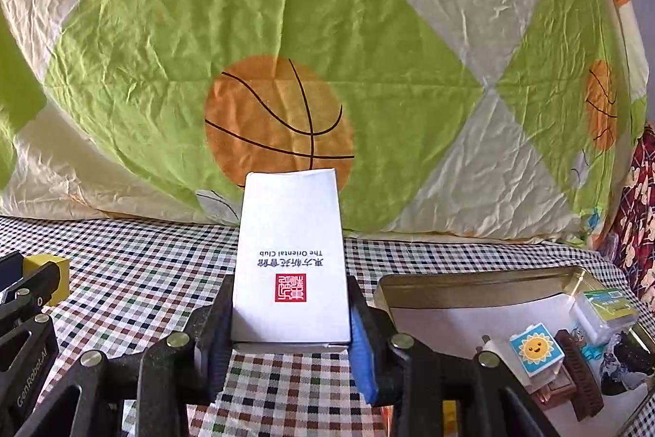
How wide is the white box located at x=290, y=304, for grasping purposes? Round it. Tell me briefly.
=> About 4 cm.
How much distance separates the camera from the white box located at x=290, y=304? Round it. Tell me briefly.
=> 10 cm.
